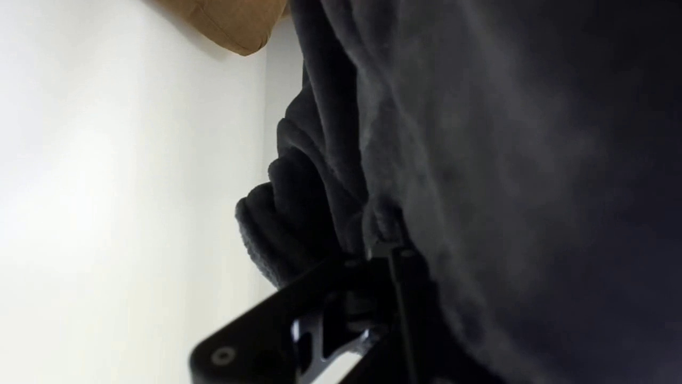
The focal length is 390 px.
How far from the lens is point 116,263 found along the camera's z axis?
1093mm

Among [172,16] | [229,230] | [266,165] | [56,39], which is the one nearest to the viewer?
[56,39]

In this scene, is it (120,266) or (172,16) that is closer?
(120,266)

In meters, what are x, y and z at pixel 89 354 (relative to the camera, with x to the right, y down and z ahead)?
(-0.658, 0.418, 1.014)

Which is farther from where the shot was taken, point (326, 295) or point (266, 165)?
point (266, 165)

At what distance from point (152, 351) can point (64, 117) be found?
70.4 cm

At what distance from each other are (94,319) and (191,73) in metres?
0.838

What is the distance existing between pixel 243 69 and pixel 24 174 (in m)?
0.943

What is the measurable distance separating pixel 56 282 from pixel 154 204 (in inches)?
13.30

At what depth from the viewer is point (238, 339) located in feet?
0.288

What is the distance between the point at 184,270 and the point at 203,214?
8.20 inches

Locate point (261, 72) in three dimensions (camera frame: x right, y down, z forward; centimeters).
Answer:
(-37.3, -55.2, 177.9)

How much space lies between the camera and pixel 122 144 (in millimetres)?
1128

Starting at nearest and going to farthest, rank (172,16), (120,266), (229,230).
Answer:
(120,266) < (172,16) < (229,230)

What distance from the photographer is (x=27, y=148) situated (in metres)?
0.911

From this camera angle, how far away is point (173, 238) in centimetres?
127.1

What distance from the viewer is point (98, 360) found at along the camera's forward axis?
1032 mm

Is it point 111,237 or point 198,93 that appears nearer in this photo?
point 111,237

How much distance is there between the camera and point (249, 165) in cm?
164.9

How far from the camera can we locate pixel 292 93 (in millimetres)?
1745

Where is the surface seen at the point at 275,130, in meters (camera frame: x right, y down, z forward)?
(-0.306, -0.282, 1.744)

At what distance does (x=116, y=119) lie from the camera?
111.4 cm

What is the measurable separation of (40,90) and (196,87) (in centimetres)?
51.5
